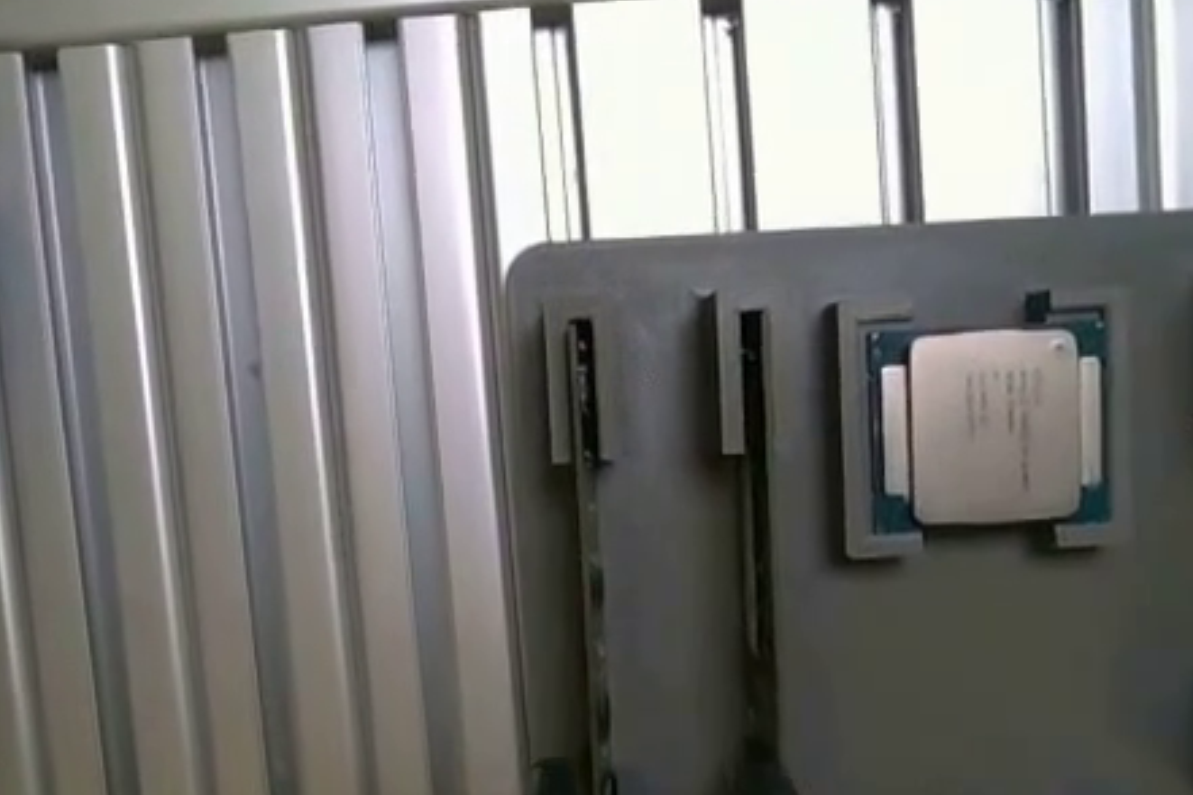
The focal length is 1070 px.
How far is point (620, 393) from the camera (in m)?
0.248
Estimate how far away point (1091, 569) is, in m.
0.250
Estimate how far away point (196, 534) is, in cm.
25.8
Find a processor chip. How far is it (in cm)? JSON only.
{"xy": [996, 396], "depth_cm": 23.3}
